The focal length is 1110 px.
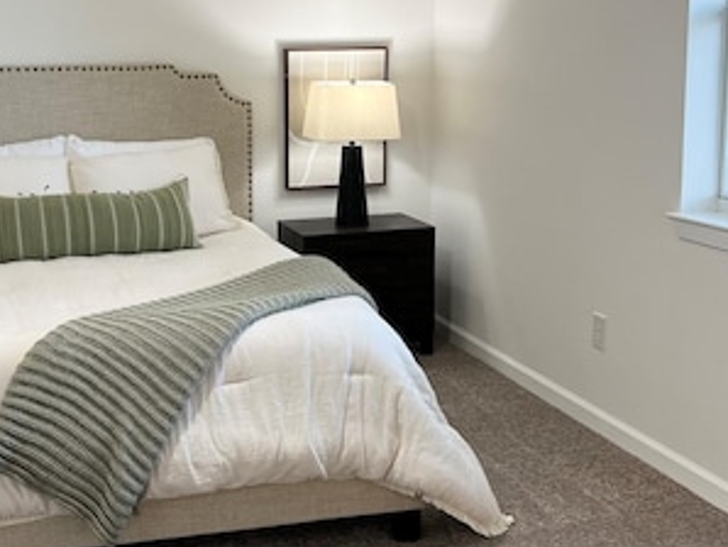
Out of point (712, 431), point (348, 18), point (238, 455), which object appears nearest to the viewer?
point (238, 455)

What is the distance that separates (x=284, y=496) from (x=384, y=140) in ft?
7.27

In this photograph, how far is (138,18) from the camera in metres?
4.72

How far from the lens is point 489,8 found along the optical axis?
471 cm

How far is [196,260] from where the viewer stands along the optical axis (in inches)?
156

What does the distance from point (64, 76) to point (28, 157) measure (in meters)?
0.47

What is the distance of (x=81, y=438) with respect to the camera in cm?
275

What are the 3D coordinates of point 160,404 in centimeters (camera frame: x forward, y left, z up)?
(280, 52, -33)

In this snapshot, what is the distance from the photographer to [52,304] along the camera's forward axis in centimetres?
335

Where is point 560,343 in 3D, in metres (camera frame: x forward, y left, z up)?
(4.35, -0.74, -0.26)

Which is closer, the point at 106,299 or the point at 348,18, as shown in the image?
the point at 106,299

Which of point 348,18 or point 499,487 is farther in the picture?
point 348,18

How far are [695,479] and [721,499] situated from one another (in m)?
0.13

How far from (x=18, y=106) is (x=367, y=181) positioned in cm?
164

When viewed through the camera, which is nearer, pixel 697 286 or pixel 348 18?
pixel 697 286

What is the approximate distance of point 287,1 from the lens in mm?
4928

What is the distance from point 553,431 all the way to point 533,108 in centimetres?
125

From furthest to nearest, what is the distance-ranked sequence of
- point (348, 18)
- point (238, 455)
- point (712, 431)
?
point (348, 18) > point (712, 431) > point (238, 455)

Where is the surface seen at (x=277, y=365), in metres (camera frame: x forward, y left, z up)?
(2.96, 0.23, -0.24)

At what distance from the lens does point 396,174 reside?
5.28 m

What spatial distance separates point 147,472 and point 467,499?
913 millimetres

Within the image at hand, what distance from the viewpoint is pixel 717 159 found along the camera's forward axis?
3.62m

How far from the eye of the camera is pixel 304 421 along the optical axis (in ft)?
9.78
